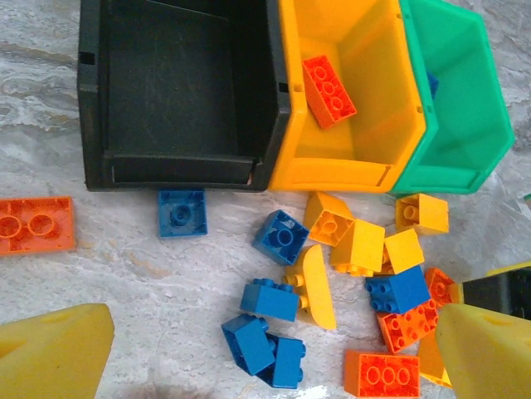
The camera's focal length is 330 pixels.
Q1. Shove the small blue brick at pixel [266, 298] away from the orange brick at pixel [373, 374]: does it go left or right in this picture?
A1. left

Q2. Pushing the black bin at pixel [185, 107] from its right side in the image, would it travel toward the edge or the middle of the photo?
A2. the edge

Q3. Compared with the spot now at the image centre, does the black bin at pixel [185, 107] slip out of the picture earlier or later when the camera turns right?
A3. earlier

Q4. If a waterline drawn on the image rose steadily from its bottom edge, which of the small blue brick at pixel [266, 298] or the orange brick at pixel [373, 374] would it reach last?
A4. the small blue brick

